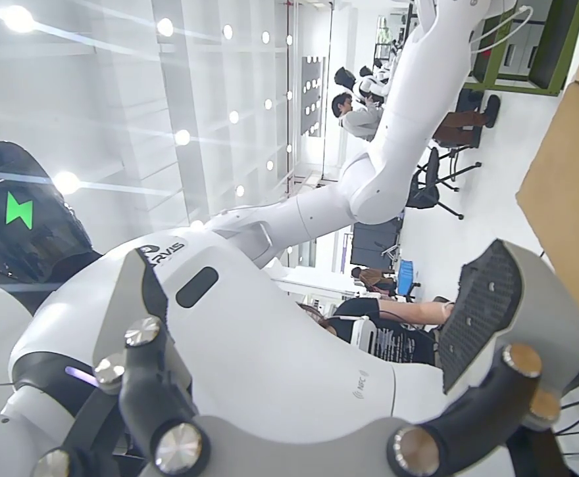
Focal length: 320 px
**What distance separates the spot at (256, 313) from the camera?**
around 395 mm

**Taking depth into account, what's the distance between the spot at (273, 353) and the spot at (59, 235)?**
around 354 mm

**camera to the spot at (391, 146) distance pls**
around 413 mm

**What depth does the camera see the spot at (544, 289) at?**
around 69 mm

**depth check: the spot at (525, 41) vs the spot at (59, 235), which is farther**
the spot at (525, 41)

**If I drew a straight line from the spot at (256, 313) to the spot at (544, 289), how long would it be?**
around 351 mm

